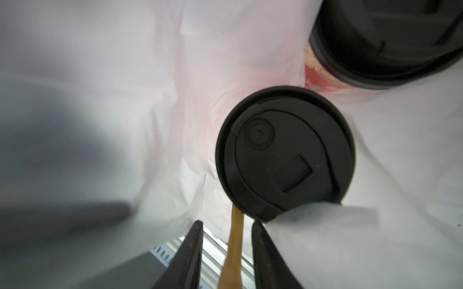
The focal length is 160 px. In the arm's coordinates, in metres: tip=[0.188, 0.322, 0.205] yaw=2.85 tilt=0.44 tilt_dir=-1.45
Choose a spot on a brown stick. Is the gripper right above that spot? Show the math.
Brown stick: at (234, 250)
Spot straight below the gripper: (231, 218)
Gap right in the picture ≈ 0.003 m
Gap up in the picture ≈ -0.011 m
Picture right, in the arm's axes = (cos(yaw), sin(yaw)) = (cos(2.85), sin(2.85)) = (-0.958, 0.287)
Picture up, in the arm's axes = (-sin(yaw), cos(yaw)) = (-0.287, -0.958)
Move = gap right · picture right + gap up · picture up = 0.003 · (-0.958, 0.287) + (-0.011) · (-0.287, -0.958) = (0.000, 0.011) m
New position = tip + move = (0.188, 0.322) + (0.000, 0.011) = (0.188, 0.333) m
Length of the move = √(0.000² + 0.011²) = 0.011 m
Lined up (within 0.02 m)? 0.011 < 0.02, so yes
